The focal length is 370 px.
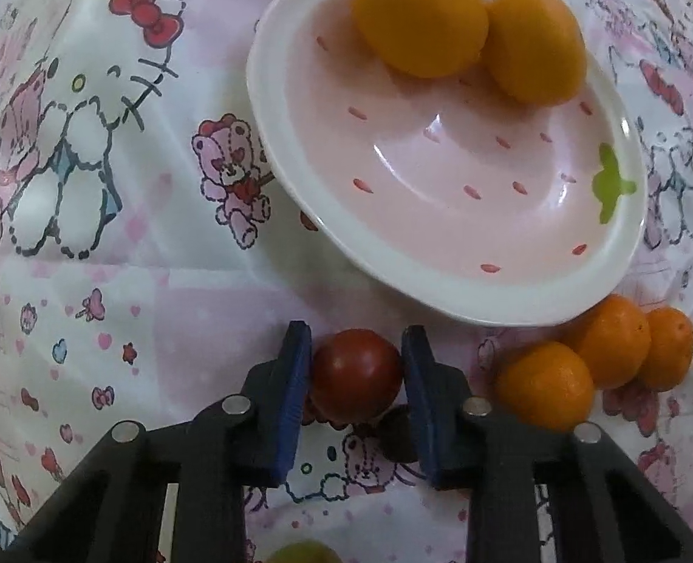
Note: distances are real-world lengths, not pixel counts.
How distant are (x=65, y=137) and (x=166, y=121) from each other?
0.147 feet

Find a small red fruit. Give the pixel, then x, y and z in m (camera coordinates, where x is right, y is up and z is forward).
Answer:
[356, 382], at (0.003, -0.031, 0.113)

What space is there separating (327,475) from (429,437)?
0.07 meters

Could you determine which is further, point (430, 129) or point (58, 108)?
point (430, 129)

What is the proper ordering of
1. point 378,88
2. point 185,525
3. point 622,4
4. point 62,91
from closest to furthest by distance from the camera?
point 185,525, point 62,91, point 378,88, point 622,4

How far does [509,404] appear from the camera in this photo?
0.12 meters

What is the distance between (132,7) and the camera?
111 mm

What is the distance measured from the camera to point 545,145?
16.5cm

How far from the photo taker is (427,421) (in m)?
0.08

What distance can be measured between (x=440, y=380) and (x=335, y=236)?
5.0cm

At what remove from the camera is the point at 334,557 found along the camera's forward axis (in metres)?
0.11

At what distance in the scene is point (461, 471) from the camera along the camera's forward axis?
0.224ft

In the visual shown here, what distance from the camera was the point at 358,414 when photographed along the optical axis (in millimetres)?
116

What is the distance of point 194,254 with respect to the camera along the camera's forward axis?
121 millimetres

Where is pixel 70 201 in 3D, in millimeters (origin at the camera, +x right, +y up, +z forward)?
(-102, 26, 109)

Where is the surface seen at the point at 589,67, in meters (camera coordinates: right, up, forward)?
(0.142, 0.120, 0.156)

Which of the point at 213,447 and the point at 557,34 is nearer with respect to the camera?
the point at 213,447
